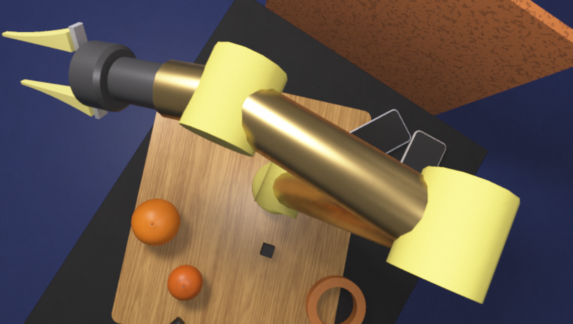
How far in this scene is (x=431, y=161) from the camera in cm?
86.7

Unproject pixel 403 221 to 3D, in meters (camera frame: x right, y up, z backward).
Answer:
(0.088, -0.044, -0.330)

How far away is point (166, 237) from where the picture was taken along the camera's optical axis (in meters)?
0.740

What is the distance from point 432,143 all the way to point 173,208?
0.507 m

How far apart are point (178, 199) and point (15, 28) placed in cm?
135.1

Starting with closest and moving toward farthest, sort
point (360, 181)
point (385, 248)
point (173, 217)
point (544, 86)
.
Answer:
1. point (360, 181)
2. point (173, 217)
3. point (385, 248)
4. point (544, 86)

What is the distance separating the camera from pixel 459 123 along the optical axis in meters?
1.900

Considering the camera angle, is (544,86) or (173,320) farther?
(544,86)

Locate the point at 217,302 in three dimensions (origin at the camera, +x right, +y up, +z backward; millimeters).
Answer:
(-126, -256, -804)

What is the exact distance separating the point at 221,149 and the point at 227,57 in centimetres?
44.9

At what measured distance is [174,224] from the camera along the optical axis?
745 mm

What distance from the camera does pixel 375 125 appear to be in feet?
2.800

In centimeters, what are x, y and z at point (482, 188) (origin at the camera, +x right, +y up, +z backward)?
(13.8, -1.9, -31.0)

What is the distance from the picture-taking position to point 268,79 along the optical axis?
38.7cm

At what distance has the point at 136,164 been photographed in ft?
2.631

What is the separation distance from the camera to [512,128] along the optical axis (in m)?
1.931

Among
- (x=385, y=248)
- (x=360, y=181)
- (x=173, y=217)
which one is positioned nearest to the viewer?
(x=360, y=181)

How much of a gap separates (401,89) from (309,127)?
3.337ft

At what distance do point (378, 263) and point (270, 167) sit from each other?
1.008 ft

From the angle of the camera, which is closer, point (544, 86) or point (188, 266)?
point (188, 266)

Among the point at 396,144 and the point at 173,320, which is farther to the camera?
the point at 396,144

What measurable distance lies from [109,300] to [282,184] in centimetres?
39.5

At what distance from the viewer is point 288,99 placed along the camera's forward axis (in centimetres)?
38.4
